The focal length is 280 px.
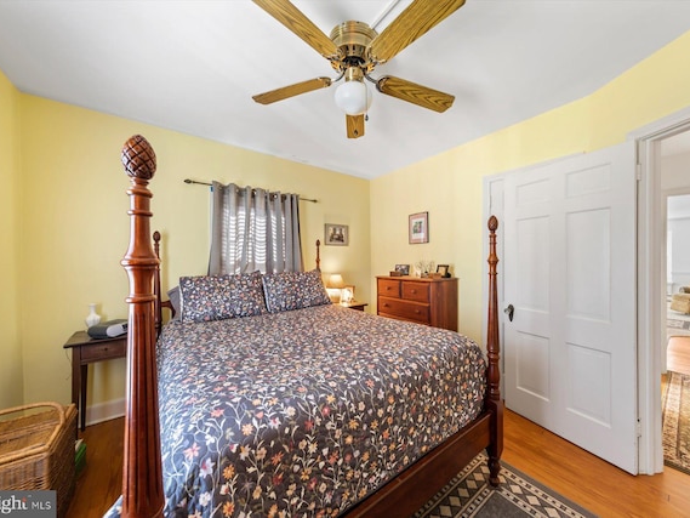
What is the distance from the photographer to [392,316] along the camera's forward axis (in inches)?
130

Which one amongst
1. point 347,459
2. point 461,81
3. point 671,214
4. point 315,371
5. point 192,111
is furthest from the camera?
point 671,214

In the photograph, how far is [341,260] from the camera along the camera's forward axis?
398 cm

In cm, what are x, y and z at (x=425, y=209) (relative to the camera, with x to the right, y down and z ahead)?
(101, -62, 345)

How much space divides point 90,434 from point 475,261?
3601 millimetres

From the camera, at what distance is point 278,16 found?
1.20 m

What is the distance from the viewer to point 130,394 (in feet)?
2.16

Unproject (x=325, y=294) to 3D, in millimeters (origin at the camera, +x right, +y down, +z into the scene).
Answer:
(-197, 378, 3022)

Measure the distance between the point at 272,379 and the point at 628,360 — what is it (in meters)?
2.12

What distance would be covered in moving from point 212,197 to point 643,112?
3.46 metres

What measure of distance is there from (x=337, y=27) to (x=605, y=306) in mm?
2344

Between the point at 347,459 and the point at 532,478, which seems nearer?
the point at 347,459

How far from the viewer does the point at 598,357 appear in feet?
5.88

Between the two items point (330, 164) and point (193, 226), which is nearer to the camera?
point (193, 226)

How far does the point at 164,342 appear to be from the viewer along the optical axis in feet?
6.29

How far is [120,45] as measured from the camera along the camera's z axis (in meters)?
1.71

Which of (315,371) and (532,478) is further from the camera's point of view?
(532,478)

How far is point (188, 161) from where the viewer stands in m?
2.88

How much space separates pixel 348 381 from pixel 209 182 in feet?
8.66

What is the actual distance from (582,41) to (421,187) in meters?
2.03

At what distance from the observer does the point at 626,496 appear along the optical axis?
1475 millimetres

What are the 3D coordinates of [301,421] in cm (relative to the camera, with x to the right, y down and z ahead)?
(-14, 55, 96)

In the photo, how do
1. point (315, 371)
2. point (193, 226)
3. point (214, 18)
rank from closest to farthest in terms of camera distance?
1. point (315, 371)
2. point (214, 18)
3. point (193, 226)
